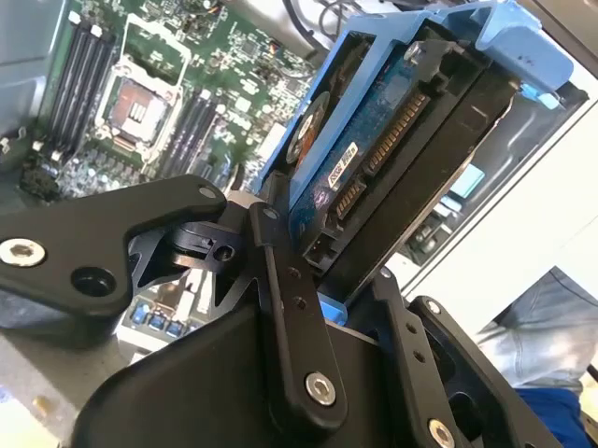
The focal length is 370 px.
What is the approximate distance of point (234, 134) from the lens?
42.6 cm

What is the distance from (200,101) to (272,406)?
1.284 feet

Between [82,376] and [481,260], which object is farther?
[481,260]

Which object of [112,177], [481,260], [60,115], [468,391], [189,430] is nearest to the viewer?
[189,430]

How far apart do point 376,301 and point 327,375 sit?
4.3 cm

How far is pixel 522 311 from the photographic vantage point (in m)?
1.003

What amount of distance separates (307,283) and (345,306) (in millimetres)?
29

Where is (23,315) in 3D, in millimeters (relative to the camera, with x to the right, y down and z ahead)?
(-45, 15, 61)

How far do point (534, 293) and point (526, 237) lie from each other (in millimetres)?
575

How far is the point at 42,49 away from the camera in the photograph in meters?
0.362

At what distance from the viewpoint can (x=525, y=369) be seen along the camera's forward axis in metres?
0.942

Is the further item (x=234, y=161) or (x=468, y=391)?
(x=234, y=161)

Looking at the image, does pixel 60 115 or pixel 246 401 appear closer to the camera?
pixel 246 401

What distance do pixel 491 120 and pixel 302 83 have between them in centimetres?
33.6

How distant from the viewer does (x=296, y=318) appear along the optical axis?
7.9cm

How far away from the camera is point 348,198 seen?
0.111 m

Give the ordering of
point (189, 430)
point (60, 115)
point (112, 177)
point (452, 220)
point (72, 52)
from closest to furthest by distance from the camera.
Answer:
point (189, 430) < point (452, 220) < point (72, 52) < point (60, 115) < point (112, 177)

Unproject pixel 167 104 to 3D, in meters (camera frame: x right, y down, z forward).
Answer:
(-0.143, -0.130, 0.406)

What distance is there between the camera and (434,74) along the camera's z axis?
0.092 metres

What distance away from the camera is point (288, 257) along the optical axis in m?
0.099

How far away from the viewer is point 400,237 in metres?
0.108

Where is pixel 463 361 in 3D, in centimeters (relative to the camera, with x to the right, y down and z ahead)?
(4.5, 3.8, 10.0)
